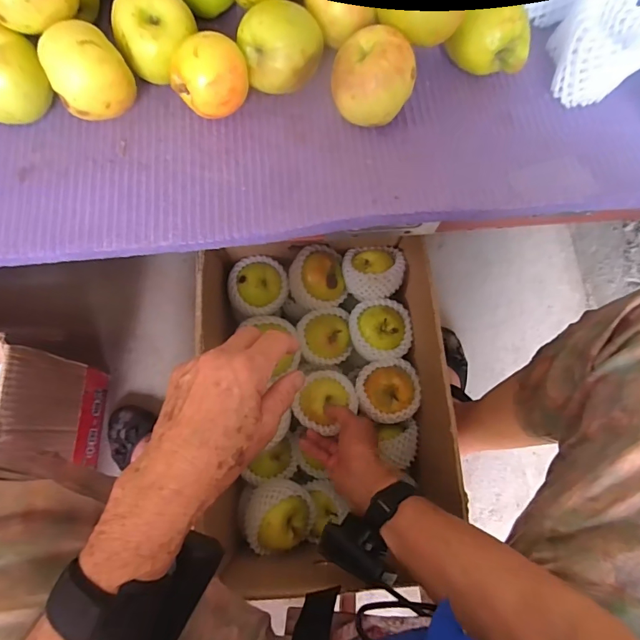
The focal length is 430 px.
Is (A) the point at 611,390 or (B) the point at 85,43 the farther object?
(A) the point at 611,390

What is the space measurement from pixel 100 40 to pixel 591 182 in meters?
0.37

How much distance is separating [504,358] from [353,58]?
1.882 feet

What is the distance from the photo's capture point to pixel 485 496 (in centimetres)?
67.4

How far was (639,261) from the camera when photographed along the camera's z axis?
0.63 meters

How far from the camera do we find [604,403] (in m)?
0.36

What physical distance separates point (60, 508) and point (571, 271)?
0.81m

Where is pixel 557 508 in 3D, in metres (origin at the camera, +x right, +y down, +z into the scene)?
(0.190, 0.151, 0.341)

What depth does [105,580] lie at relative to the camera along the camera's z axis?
220 millimetres

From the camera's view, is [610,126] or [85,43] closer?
[85,43]

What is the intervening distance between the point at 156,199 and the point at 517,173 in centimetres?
27.5

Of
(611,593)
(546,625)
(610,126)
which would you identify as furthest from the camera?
(610,126)

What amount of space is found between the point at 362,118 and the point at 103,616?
0.35 m

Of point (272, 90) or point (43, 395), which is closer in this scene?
point (272, 90)

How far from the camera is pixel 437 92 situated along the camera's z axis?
36.0 centimetres

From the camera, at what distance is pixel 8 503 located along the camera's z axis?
273mm

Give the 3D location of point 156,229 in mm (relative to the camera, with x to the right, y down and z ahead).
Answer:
(-122, -67, 316)

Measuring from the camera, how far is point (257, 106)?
1.137ft

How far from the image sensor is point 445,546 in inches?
13.59

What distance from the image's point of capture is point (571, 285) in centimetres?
74.9

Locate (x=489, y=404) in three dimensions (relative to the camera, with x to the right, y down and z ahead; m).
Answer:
(0.205, 0.102, 0.516)

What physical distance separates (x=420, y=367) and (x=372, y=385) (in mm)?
67

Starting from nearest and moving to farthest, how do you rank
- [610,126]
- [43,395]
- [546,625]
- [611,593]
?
[546,625] < [611,593] < [610,126] < [43,395]
